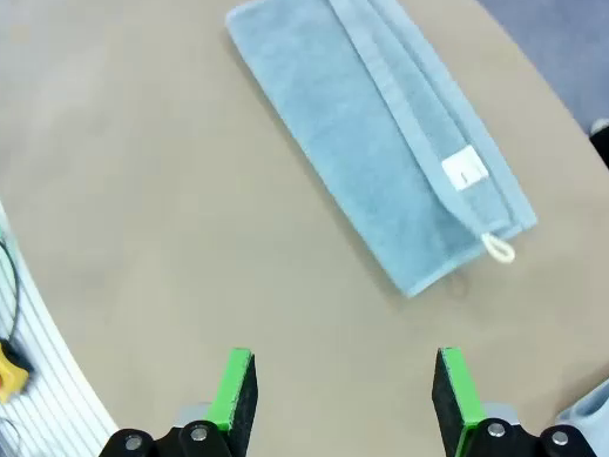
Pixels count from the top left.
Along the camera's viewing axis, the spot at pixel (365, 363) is 37.9 centimetres out.
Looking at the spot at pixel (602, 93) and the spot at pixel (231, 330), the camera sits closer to the spot at pixel (231, 330).
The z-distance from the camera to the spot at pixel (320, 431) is 38.0 centimetres.
